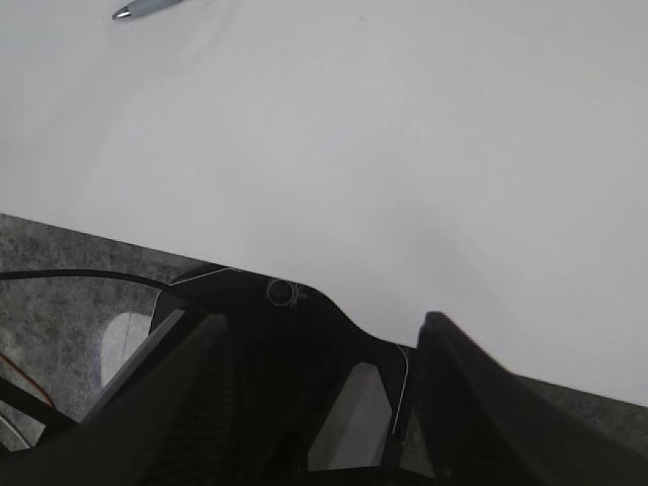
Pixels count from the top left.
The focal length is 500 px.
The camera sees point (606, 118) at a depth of 31.8 centimeters.
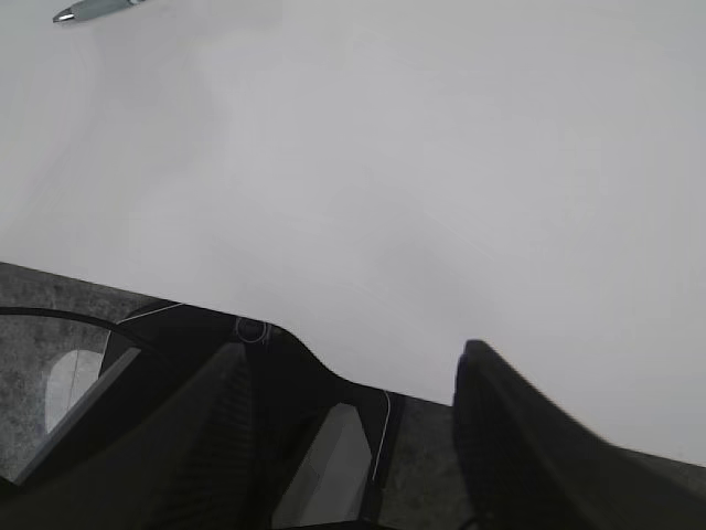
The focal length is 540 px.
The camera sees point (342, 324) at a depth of 34.4 centimeters.
